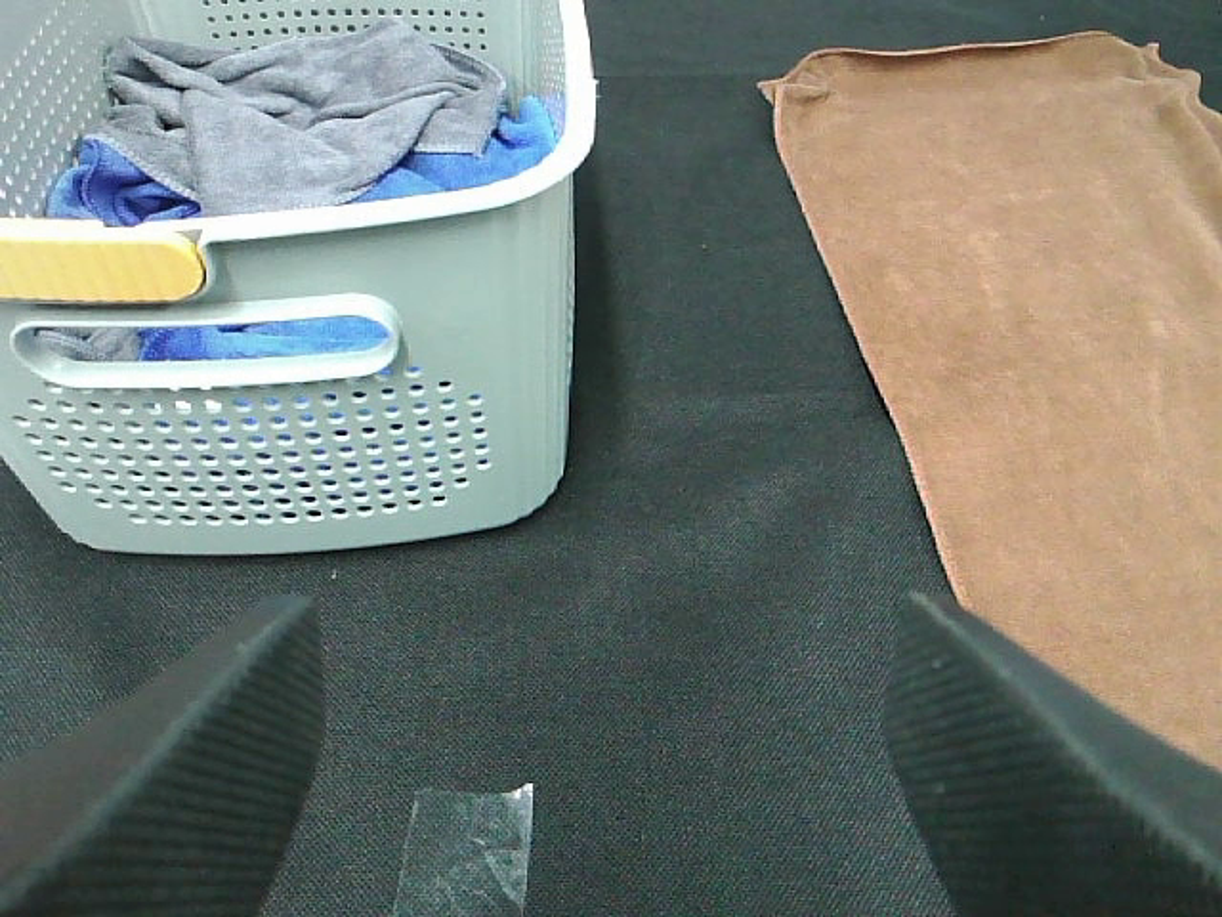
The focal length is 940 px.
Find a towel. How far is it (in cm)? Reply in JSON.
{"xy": [294, 123], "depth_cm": 57.7}
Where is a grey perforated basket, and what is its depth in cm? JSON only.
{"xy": [329, 453], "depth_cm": 36.5}
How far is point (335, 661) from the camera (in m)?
0.394
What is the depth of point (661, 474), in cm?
46.1
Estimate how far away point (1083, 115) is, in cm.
67.4
